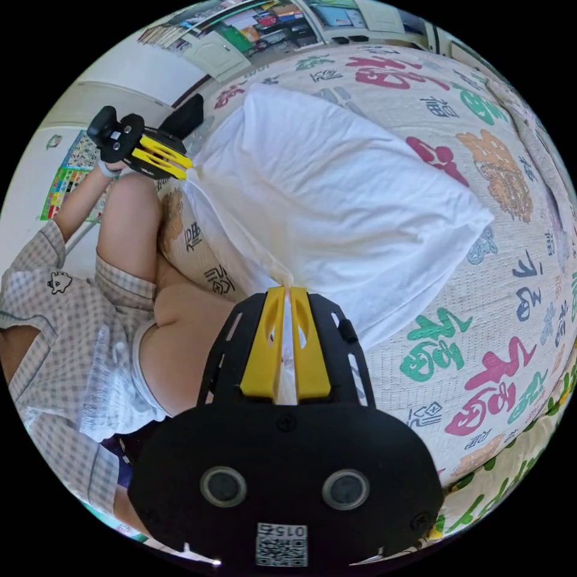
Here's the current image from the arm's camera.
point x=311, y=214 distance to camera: 0.232 m
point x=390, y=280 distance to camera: 0.198 m
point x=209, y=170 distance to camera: 0.307 m
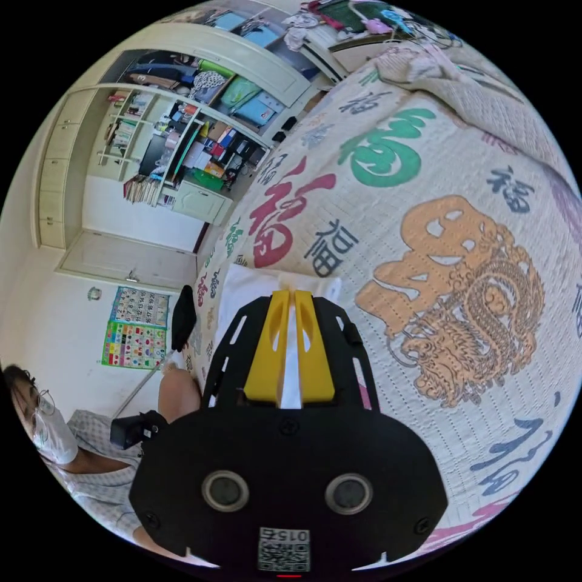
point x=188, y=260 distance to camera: 2.687 m
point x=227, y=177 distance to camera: 2.022 m
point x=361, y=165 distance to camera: 0.196 m
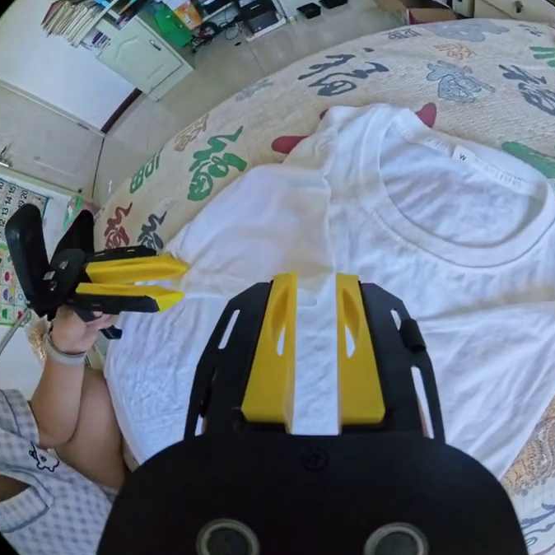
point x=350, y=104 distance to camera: 0.234 m
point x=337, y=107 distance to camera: 0.230 m
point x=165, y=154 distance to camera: 0.393 m
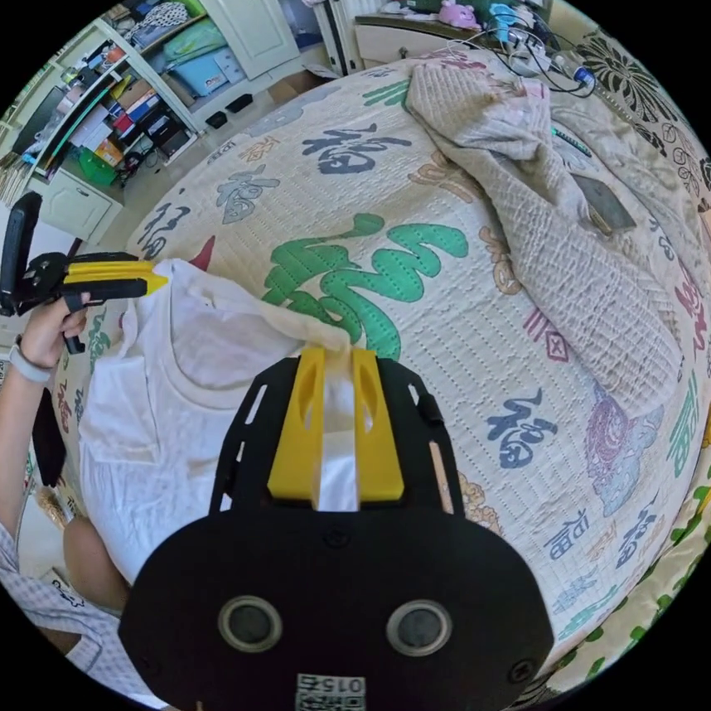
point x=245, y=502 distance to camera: 0.053 m
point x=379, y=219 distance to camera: 0.192 m
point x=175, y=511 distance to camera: 0.193 m
